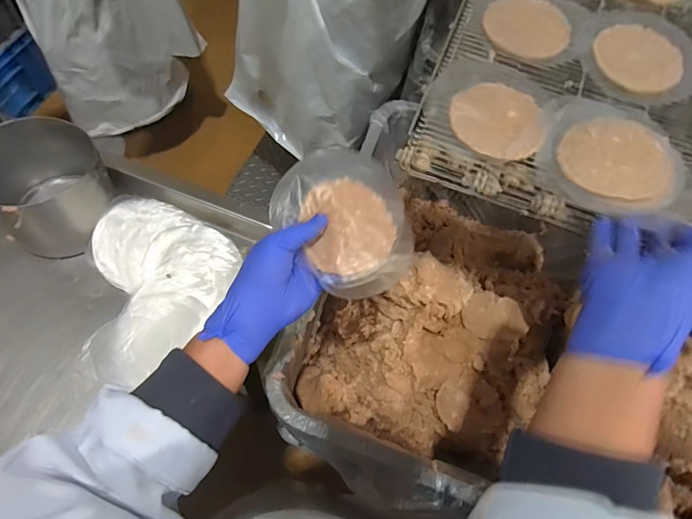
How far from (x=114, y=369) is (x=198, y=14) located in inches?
83.76

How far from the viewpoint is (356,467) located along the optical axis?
42.6cm

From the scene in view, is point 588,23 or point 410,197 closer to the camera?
point 588,23

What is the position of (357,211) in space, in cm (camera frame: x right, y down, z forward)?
(0.9, -4.2, 38.0)

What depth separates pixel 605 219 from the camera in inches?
14.76

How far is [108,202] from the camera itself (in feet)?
1.70

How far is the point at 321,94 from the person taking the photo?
2.883ft

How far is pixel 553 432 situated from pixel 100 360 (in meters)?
0.46

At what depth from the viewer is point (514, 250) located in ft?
2.35

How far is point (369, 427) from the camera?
56.7 cm

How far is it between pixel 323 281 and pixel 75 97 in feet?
4.20

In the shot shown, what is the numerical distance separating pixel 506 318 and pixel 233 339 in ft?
1.21

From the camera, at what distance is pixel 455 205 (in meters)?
0.80

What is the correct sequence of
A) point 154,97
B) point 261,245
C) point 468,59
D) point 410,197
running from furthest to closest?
point 154,97, point 410,197, point 468,59, point 261,245

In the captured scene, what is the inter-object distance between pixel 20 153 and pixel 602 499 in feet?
2.18

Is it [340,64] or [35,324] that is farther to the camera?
[340,64]

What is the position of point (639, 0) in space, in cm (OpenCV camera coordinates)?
(31.9, -28.1, 51.7)

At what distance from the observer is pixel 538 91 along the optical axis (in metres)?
0.44

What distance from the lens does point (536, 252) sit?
0.72 meters

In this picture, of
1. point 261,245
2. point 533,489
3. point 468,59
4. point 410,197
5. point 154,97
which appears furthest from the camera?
point 154,97

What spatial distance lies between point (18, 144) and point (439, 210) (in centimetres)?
63.0

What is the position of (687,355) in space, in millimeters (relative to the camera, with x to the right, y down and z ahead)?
(453, 132, 591)

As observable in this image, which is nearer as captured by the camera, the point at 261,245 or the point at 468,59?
the point at 261,245
